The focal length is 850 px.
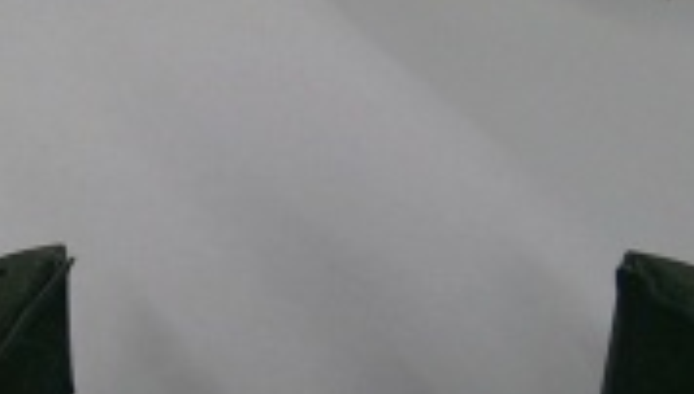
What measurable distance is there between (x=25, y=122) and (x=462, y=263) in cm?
8.2

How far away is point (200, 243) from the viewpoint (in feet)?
0.456

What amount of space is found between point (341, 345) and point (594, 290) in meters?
0.043

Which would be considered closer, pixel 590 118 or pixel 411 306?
pixel 411 306

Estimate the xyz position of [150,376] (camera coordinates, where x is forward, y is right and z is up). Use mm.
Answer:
(124, -30, -27)

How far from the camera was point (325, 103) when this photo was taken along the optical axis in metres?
0.162

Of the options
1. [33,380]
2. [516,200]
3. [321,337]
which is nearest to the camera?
[33,380]

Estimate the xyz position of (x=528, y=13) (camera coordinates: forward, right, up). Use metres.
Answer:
(0.183, 0.037, 0.038)

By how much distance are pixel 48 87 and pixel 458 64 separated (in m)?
0.080

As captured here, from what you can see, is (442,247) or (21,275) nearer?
(21,275)

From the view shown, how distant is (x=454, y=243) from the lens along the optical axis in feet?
0.474

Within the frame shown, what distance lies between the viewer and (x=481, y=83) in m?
0.169

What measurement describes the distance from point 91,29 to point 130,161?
37mm

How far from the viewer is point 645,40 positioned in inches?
7.16

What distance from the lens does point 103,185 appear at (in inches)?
5.69

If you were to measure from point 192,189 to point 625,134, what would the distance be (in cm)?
8.1

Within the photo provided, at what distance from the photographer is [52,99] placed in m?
0.156

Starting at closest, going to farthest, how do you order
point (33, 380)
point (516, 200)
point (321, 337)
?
point (33, 380) → point (321, 337) → point (516, 200)

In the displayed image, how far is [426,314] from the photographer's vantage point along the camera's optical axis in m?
0.135

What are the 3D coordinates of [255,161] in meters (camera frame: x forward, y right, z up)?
(0.151, -0.017, 0.006)

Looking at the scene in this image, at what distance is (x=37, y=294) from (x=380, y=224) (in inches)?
2.90

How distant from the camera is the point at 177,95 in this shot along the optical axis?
15.9 centimetres
